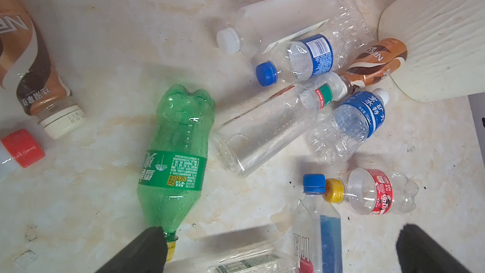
Prompt: Would panning the wrist camera slightly left bring the green bottle near (169, 191) nearer the image centre?
Response: yes

Prompt: From this camera angle, which side of the green bottle near (169, 191) should you avoid searching to find the red cap near (19, 142): right or left?
Response: right

Prompt: Which side of the image, right or left, is nearer to the red cap near (19, 142)?
Response: left

